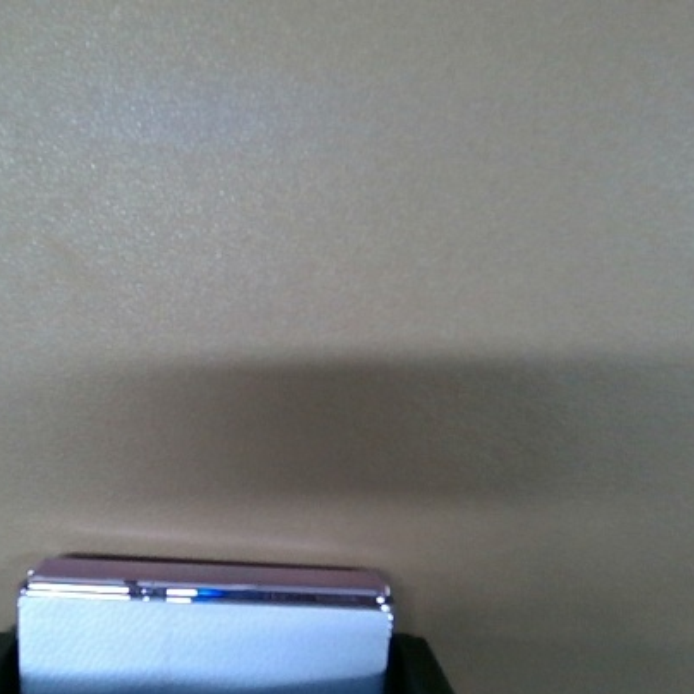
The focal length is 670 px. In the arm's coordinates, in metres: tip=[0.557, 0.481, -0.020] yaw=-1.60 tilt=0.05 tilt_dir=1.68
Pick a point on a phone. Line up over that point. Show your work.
Phone: at (196, 691)
Spot straight below the gripper: (216, 656)
Offset right in the picture: about -0.001 m
Offset up in the picture: about 0.009 m (measured in the arm's xy plane; from this camera angle, the point appears below the landing spot)
Picture right, in the arm's axes = (cos(yaw), sin(yaw)) = (cos(-1.60), sin(-1.60)) = (-0.029, -1.000)
Picture up, in the arm's axes = (-sin(yaw), cos(yaw)) = (1.000, -0.029)
Move = offset right * picture right + offset up * picture up = -0.001 * (-0.029, -1.000) + 0.009 * (1.000, -0.029) = (0.009, 0.001) m
Goal = tip + move = (0.557, 0.481) + (0.009, 0.001) = (0.566, 0.482) m
Length of the move = sqrt(0.009^2 + 0.001^2) = 0.009 m
Lined up before the move (within 0.02 m)? 0.009 < 0.02, so yes
